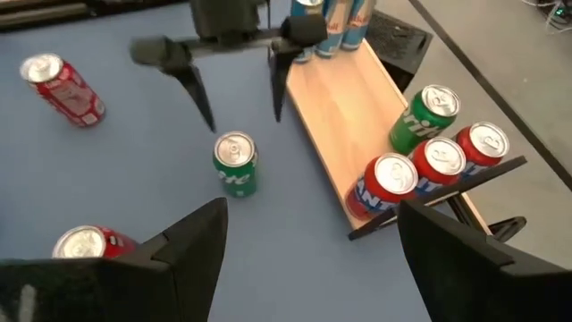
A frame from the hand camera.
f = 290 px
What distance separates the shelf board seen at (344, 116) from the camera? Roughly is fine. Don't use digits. fifty-three centimetres
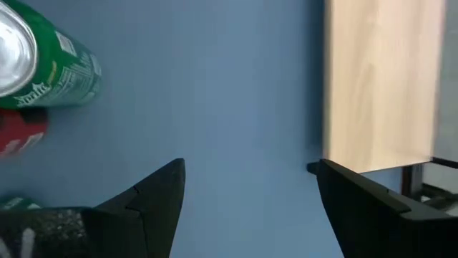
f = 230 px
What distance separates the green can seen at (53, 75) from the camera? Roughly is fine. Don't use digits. fourteen centimetres
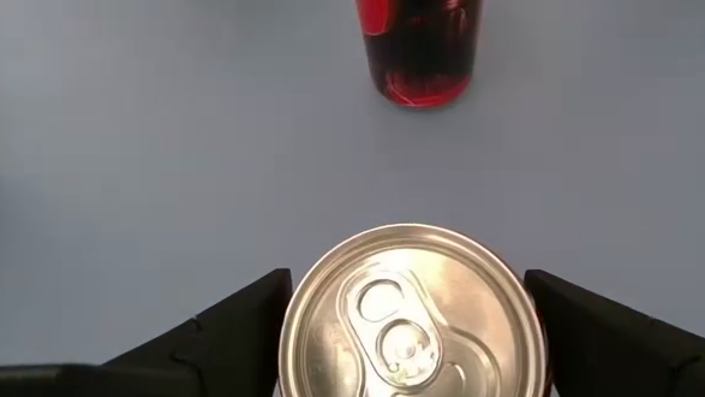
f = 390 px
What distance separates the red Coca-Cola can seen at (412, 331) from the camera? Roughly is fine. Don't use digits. eight centimetres
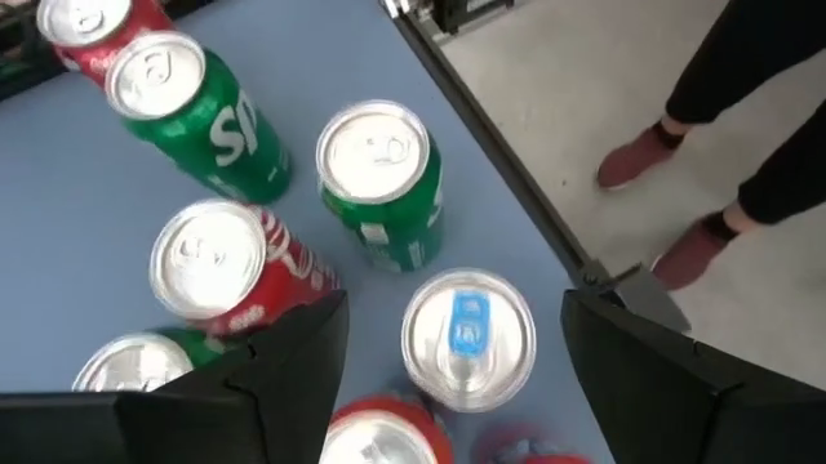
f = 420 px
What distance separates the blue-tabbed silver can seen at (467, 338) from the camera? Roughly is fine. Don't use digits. sixteen centimetres
